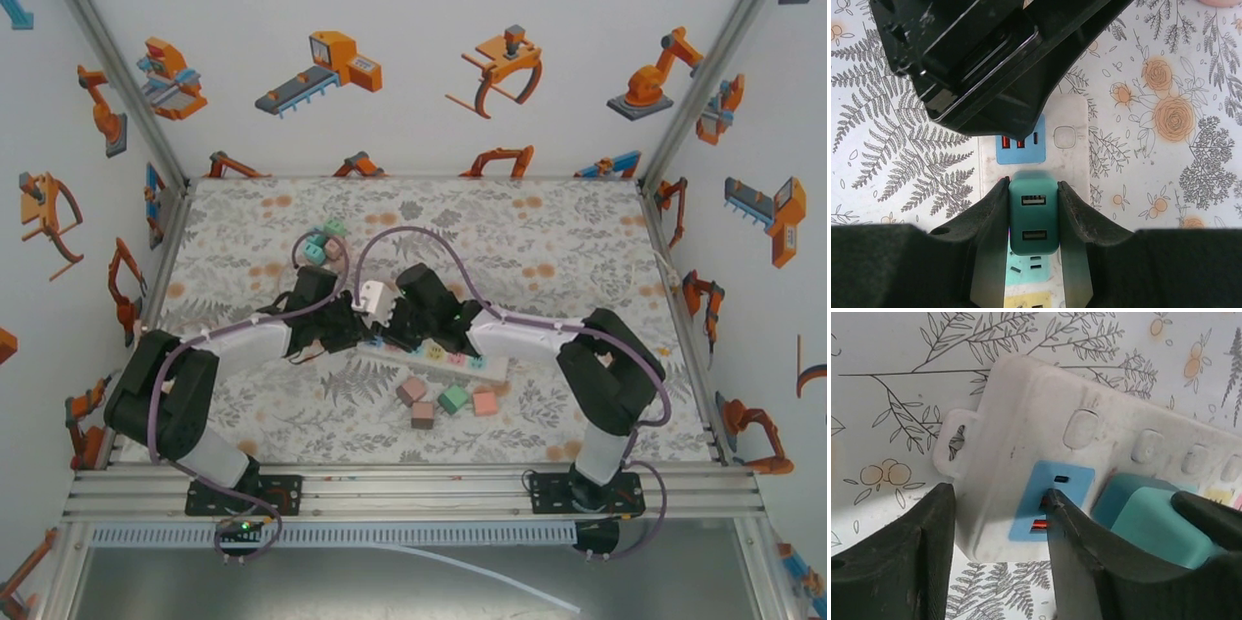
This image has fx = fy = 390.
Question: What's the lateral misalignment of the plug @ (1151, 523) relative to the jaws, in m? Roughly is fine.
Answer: right by 0.06

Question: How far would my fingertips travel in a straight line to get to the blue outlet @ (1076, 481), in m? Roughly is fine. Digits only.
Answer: 0.03

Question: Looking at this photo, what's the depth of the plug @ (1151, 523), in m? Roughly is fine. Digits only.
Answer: 0.14

